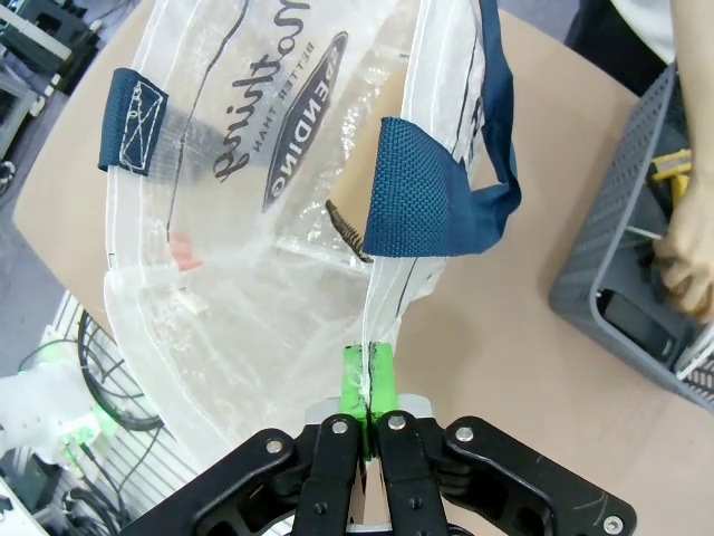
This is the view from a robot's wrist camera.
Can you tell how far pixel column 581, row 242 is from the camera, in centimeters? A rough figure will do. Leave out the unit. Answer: 35
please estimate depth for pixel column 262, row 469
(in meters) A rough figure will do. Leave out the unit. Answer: 0.09
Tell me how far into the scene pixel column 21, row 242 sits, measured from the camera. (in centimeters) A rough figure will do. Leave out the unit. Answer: 152
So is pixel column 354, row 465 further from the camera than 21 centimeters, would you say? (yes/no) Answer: No.
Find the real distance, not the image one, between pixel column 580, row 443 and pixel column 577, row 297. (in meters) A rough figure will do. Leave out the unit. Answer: 0.19
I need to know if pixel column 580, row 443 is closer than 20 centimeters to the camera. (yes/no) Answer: No.
